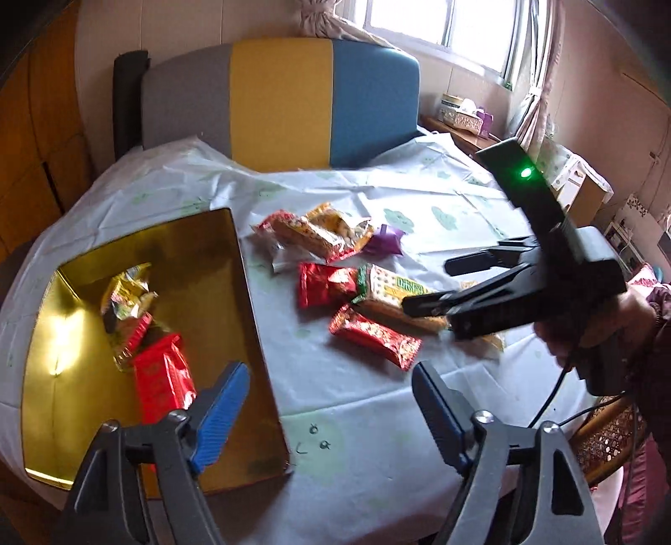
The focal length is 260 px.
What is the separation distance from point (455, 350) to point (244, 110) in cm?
95.6

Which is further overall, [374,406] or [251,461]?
[374,406]

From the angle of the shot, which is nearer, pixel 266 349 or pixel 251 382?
pixel 251 382

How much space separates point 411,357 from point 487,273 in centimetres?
20.6

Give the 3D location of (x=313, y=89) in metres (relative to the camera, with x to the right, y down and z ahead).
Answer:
(-0.059, -0.728, 0.716)

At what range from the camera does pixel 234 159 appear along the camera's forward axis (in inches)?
32.45

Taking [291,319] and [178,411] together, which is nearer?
[178,411]

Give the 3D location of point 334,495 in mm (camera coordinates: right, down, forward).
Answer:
(4, 148, 145)

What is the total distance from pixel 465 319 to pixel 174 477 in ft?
0.495

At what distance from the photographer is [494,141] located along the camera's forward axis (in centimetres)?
101.3

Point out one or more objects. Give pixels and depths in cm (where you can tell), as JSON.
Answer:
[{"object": "red packet", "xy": [162, 380], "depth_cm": 16.6}, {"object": "gold-lined box", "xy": [235, 336], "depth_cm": 22.4}, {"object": "gold foil packet", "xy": [126, 302], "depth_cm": 19.4}, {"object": "cable", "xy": [554, 390]}]

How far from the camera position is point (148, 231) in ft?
0.798

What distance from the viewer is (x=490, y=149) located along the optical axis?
0.103 metres

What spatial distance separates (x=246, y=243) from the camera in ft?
0.990

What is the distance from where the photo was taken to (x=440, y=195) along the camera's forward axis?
18.06 inches

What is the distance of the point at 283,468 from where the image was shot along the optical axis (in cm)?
15.6

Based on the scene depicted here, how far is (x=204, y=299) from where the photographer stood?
0.805ft

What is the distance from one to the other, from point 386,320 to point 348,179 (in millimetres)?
310
